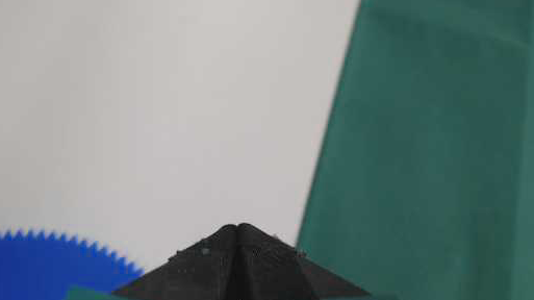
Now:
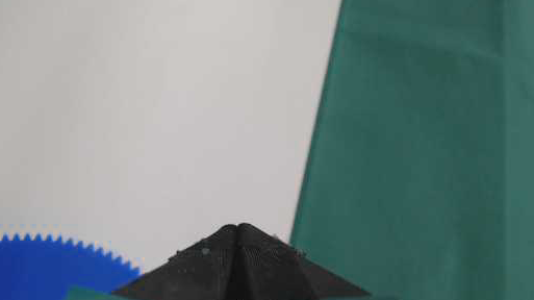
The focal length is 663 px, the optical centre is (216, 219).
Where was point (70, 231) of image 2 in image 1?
[71, 229]
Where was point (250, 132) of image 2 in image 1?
[260, 124]
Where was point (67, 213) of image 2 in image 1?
[70, 209]
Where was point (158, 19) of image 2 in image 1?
out of view
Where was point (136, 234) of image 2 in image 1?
[140, 234]
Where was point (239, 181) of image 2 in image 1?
[248, 177]
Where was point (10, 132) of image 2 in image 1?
[14, 121]
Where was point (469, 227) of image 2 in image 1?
[481, 228]
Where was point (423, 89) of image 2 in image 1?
[443, 77]
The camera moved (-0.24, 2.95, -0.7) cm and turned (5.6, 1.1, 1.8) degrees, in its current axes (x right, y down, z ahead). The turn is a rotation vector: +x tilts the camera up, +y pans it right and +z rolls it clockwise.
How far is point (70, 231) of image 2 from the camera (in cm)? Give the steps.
In image 1: (71, 229)
Lens distortion: small
Corrected for the turn = (71, 229) rotated by (-5.6, -1.1, -1.8) degrees = (58, 299)
Parallax in y = 299 - 231 = 68 px
Pixels from centre = 299 - 219 = 80 px
Depth = (focal length * move down - pixels from centre * move ahead) / parallax = (663 * 2.95 - 80 * (-0.7)) / 68 = (1955.85 - (-56)) / 68 = 2011.85 / 68 = 29.6 cm
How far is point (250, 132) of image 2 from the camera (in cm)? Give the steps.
In image 1: (260, 124)
Lens distortion: small
Corrected for the turn = (260, 124) rotated by (-5.6, -1.1, -1.8) degrees = (245, 188)
Parallax in y = 188 - 132 = 56 px
Pixels from centre = 188 - 219 = -31 px
Depth = (focal length * move down - pixels from centre * move ahead) / parallax = (663 * 2.95 - (-31) * (-0.7)) / 56 = (1955.85 - 21.7) / 56 = 1934.15 / 56 = 34.5 cm
